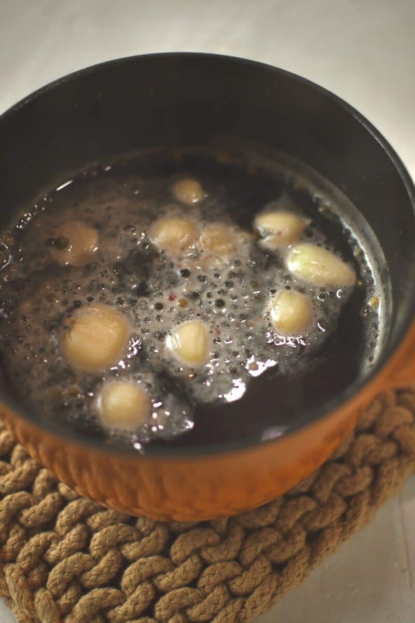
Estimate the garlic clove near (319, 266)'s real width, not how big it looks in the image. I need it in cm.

1.5cm.

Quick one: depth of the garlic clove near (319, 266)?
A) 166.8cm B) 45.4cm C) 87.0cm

B

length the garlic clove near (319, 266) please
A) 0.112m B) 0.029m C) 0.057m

B

